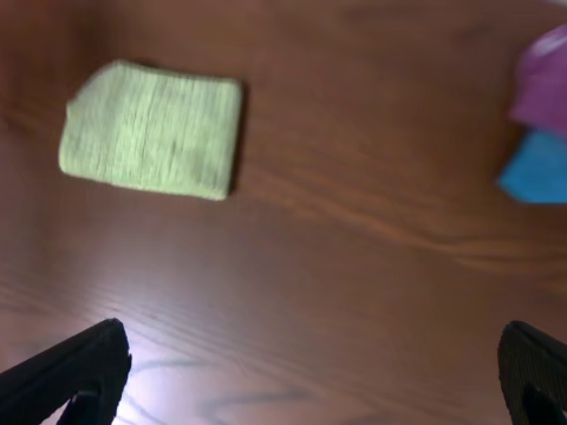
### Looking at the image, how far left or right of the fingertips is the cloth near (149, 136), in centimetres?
17.6 centimetres to the left.

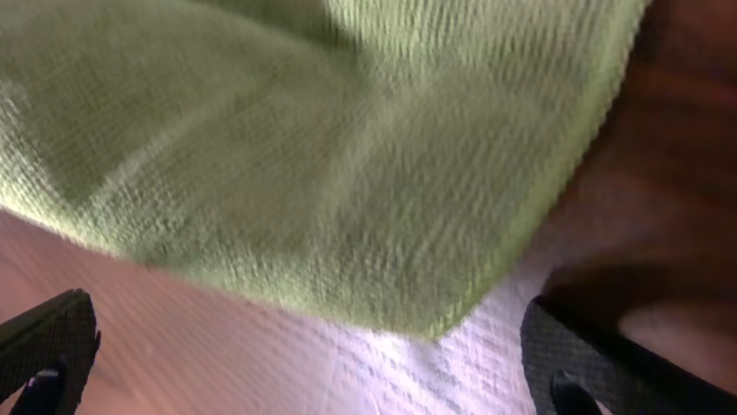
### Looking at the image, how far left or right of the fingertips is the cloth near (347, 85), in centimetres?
1.0 centimetres to the right.

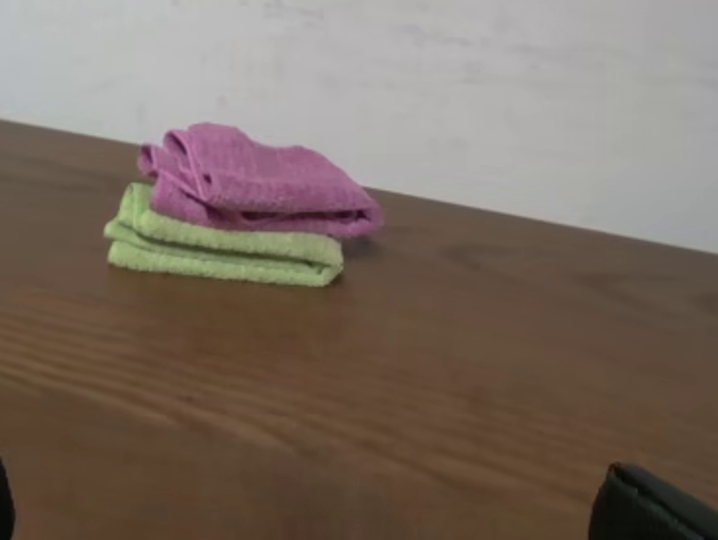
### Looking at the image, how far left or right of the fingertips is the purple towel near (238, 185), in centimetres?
3.9 centimetres to the left.

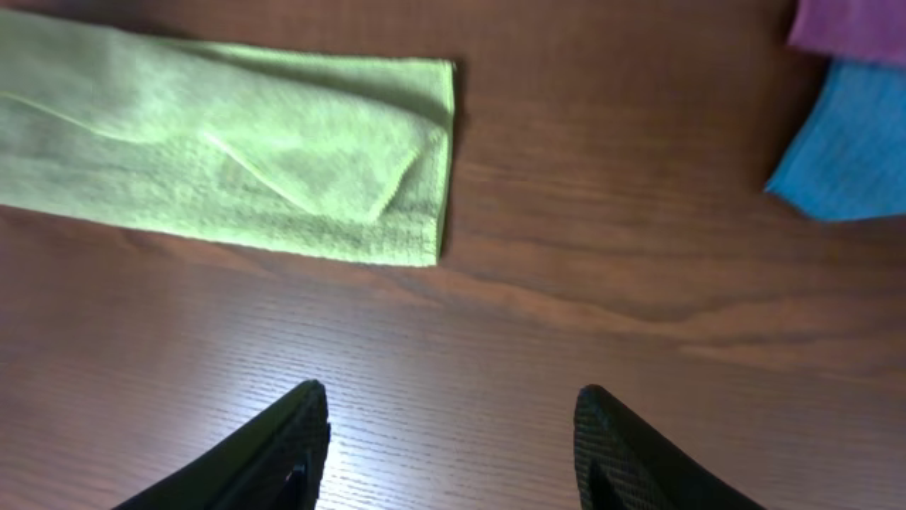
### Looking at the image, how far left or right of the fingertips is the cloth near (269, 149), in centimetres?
11.0 centimetres to the left.

